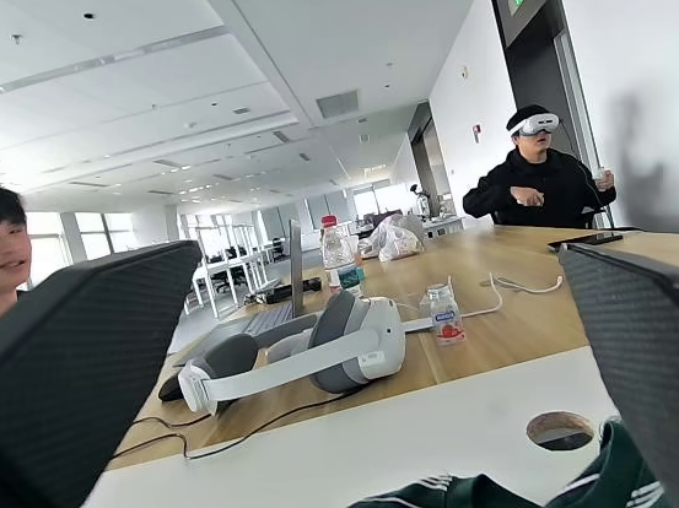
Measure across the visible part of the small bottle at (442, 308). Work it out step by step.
Physical span ≈ 8.0 cm
Endpoints: (437, 284), (451, 343)
Span in pixels = √((451 − 437)² + (343 − 284)²) = 61 px
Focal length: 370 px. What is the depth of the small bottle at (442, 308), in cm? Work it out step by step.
Depth = focal length × physical span / span in pixels = 370 × 8.0 / 61 = 48.5 cm
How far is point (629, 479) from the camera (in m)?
0.204
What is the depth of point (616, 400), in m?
0.071
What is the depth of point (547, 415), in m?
0.304
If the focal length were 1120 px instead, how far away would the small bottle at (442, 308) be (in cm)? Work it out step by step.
Depth = focal length × physical span / span in pixels = 1120 × 8.0 / 61 = 146.9 cm
